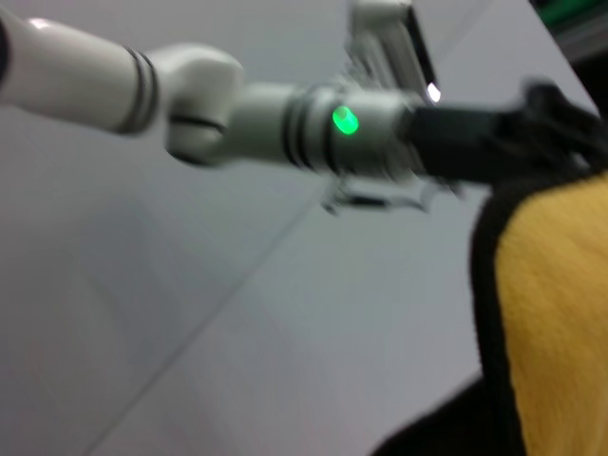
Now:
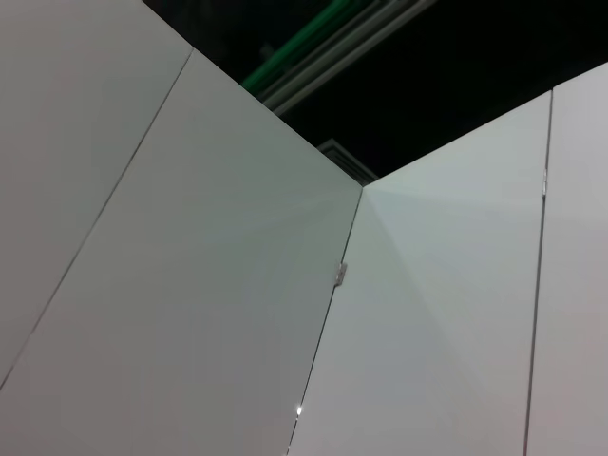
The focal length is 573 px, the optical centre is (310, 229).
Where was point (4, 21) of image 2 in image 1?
out of view
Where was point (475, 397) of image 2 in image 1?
out of view
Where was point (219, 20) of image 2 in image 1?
out of view
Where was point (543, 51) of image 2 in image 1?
out of view
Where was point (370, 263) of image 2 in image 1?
out of view
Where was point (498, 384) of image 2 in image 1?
out of view
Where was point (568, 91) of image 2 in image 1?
out of view
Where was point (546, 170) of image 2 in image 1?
out of view
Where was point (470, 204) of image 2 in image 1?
out of view
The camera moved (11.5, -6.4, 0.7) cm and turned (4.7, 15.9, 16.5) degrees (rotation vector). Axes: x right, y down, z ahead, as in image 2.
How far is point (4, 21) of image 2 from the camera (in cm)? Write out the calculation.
Match in image 1: out of view, so can't triangulate
Estimated depth: about 72.2 cm
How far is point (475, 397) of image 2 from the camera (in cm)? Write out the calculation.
Match in image 1: out of view, so can't triangulate
Estimated depth: about 61.8 cm
